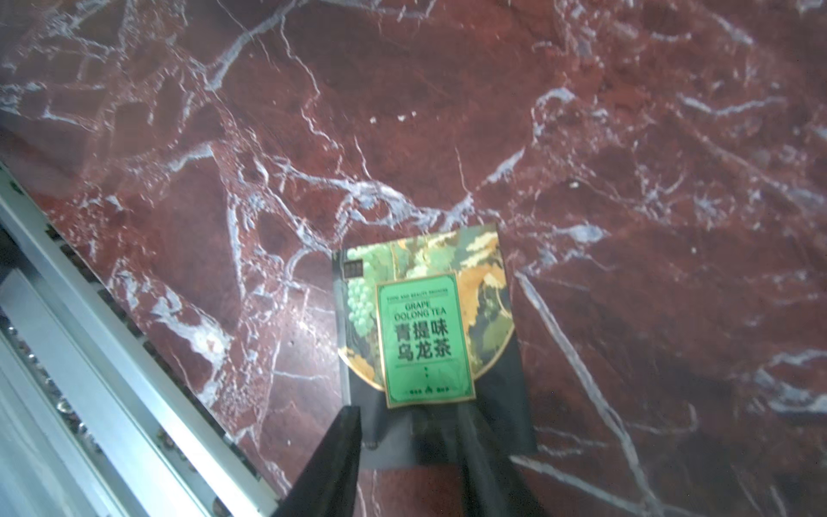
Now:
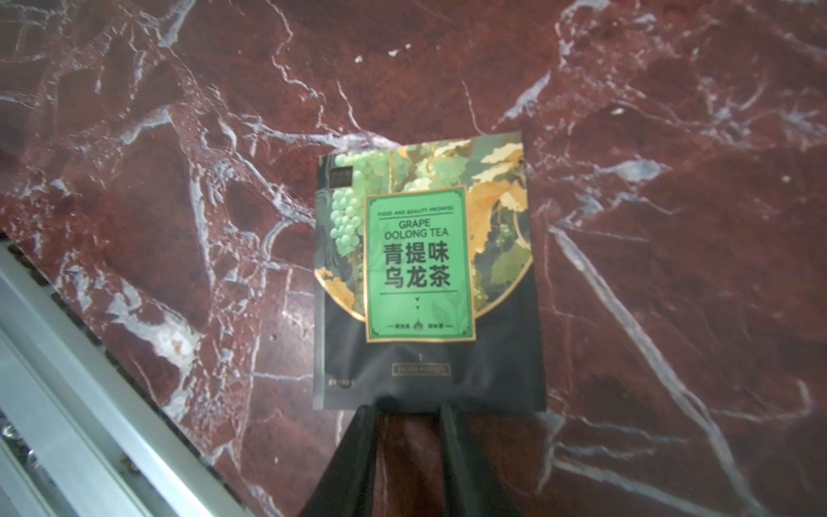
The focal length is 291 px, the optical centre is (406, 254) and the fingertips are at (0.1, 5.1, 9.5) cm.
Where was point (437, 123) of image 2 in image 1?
[433, 180]
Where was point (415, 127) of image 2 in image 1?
[416, 182]
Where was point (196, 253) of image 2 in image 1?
[230, 269]
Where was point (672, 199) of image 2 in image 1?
[609, 258]
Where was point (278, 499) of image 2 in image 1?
[288, 474]
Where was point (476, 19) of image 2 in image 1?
[470, 98]
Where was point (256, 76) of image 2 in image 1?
[287, 124]
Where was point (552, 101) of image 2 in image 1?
[525, 171]
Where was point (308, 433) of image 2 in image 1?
[315, 422]
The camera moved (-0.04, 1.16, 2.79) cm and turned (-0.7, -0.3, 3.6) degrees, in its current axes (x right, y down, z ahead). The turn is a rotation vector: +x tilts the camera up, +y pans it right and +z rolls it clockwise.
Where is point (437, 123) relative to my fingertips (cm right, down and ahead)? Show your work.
Same point in image 1: (433, 180)
Lens distortion: small
Corrected for the turn = (433, 180) rotated by (0.7, 0.3, -3.6) degrees = (430, 175)
Disparity in y = 175 − 123 = 52 px
Pixels from centre = 175 − 254 = -79 px
Depth = (focal length × move down − pixels from centre × move ahead) / disparity = (291 × 1.16 − (-79) × 2.79) / 52 = (337.56 − (-220.41)) / 52 = 557.97 / 52 = 10.7 cm
Right of the camera ≈ 1.2 cm
Down from the camera ≈ -4.5 cm
From the fingertips = (right, down, depth) − fingertips = (1.2, -4.5, 10.7) − (0.1, 5.1, 9.5) = (1.1, -9.6, 1.2) cm
If I closed now, would that point be between the fingertips? no
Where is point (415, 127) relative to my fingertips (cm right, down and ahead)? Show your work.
Same point in image 1: (416, 182)
Lens distortion: small
Corrected for the turn = (416, 182) rotated by (0.7, 0.3, -3.6) degrees = (413, 178)
Disparity in y = 178 − 127 = 51 px
Pixels from centre = 178 − 254 = -76 px
Depth = (focal length × move down − pixels from centre × move ahead) / disparity = (291 × 1.16 − (-76) × 2.79) / 51 = (337.56 − (-212.04)) / 51 = 549.6 / 51 = 10.8 cm
Right of the camera ≈ 0.4 cm
Down from the camera ≈ -4.4 cm
From the fingertips = (right, down, depth) − fingertips = (0.4, -4.4, 10.8) − (0.1, 5.1, 9.5) = (0.3, -9.5, 1.3) cm
If I closed now, would that point be between the fingertips? no
